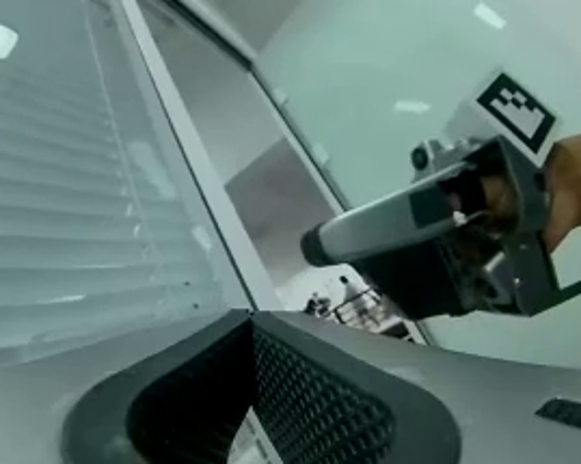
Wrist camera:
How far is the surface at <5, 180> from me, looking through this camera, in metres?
The depth is 0.177 m.

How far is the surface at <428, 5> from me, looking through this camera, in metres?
The depth is 1.129 m.

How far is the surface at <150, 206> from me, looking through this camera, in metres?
The depth is 0.301 m.

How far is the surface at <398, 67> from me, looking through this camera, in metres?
The depth is 1.236 m.

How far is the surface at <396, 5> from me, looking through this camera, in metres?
The depth is 1.185 m.

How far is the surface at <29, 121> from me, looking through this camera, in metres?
The depth is 0.208 m.

